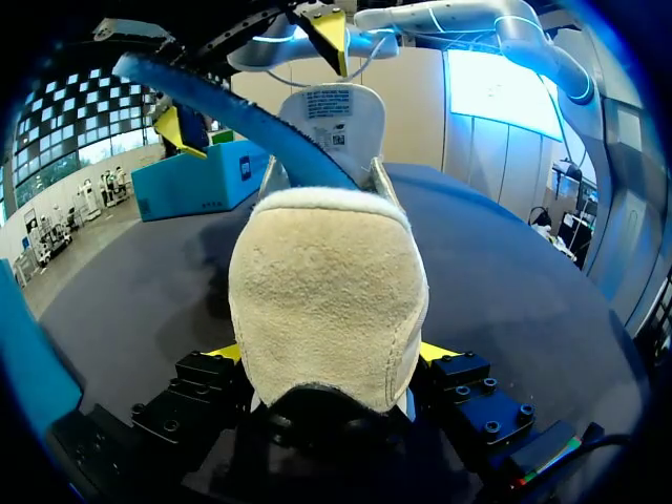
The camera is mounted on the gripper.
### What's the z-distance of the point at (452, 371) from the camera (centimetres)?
Its depth is about 6.1 centimetres.

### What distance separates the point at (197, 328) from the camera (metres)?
Roughly 0.159 metres.

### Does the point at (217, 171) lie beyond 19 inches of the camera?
no

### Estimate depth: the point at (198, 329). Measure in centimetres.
It's roughly 15.8 centimetres from the lens.

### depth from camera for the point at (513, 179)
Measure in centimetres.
Roughly 177.8 centimetres.

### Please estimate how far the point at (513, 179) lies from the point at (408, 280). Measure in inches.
Around 109.9 inches.

